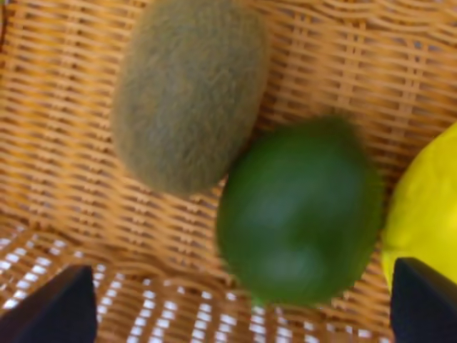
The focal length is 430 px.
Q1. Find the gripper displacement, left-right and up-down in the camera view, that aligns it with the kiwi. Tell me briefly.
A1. Shift 1.4 cm to the left and 4.6 cm up.

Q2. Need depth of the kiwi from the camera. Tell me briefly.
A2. It's 14.9 cm away.

